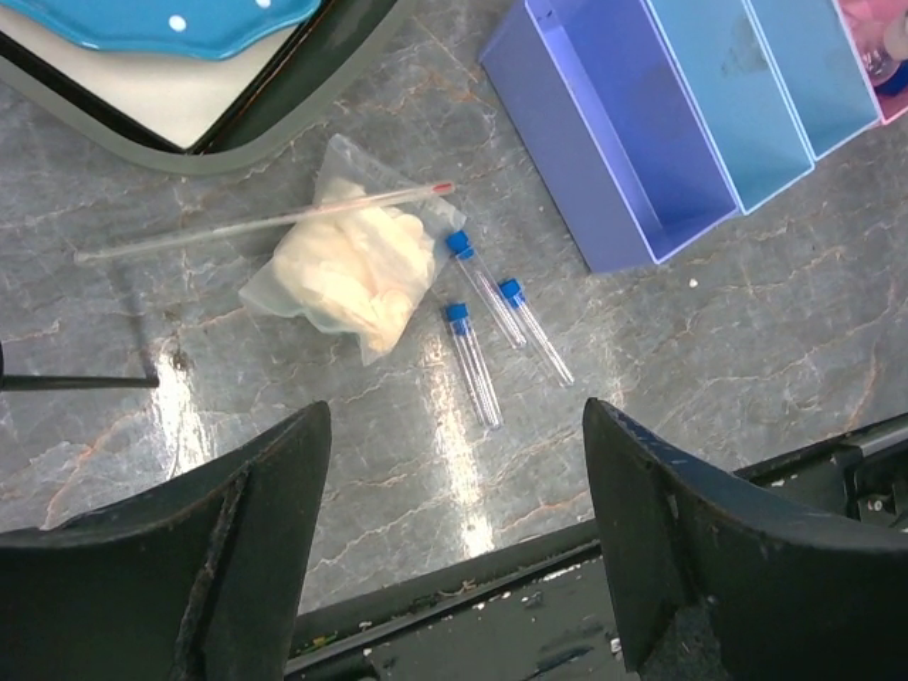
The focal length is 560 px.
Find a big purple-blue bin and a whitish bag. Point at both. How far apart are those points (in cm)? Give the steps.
Big purple-blue bin: pixel (582, 70), depth ≈ 38.3 cm
Whitish bag: pixel (355, 273), depth ≈ 30.5 cm
Gap in the image plane ≈ 20.7 cm
Depth gap = 38.3 − 30.5 = 7.8 cm
Total distance = √(gap in the image plane² + depth gap²) = √(20.7² + 7.8²) = 22.1 cm
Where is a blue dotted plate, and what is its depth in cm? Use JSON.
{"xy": [206, 29], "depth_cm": 26.3}
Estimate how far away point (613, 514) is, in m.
0.119
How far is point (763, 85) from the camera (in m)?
0.361
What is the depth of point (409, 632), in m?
0.345
